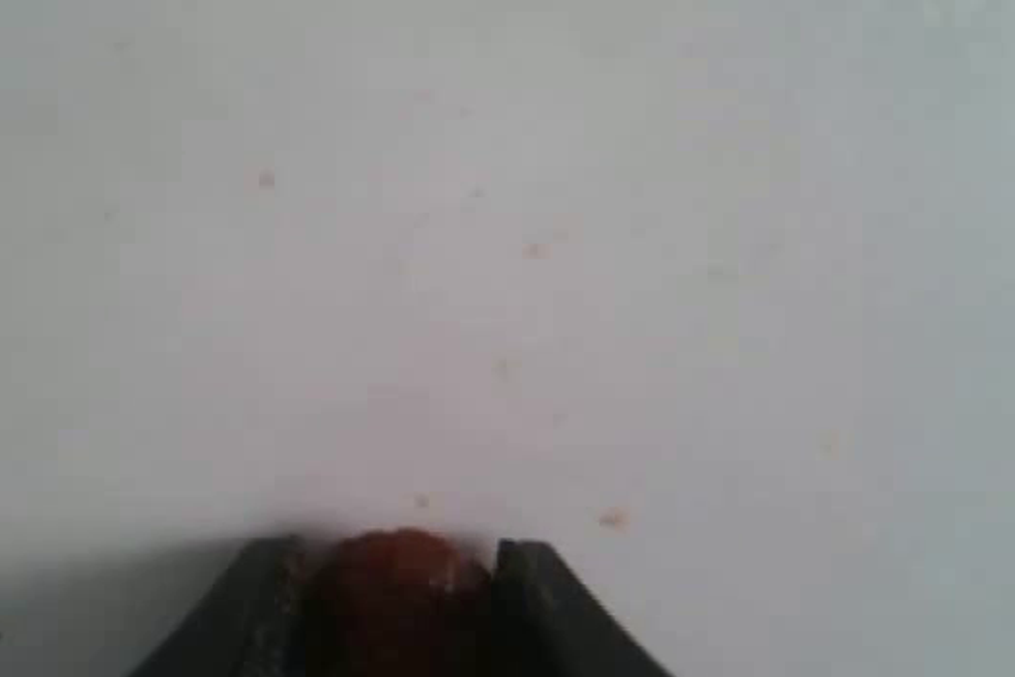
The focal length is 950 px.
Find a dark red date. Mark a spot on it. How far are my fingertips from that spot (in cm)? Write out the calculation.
Where the fingertips would meet: at (408, 609), depth ≈ 12.0 cm
Dark red date: at (393, 625), depth ≈ 10.5 cm
Ahead = object depth − fingertip depth = 10.5 − 12.0 = -1.5 cm
Right of the fingertips ≈ -0.2 cm
Down from the fingertips ≈ -0.2 cm
Total distance = √(ahead² + right² + down²) = √((-1.5)² + (-0.2)² + (-0.2)²) = 1.5 cm
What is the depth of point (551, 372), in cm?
11.9
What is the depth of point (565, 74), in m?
0.112
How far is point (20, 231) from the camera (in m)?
0.110
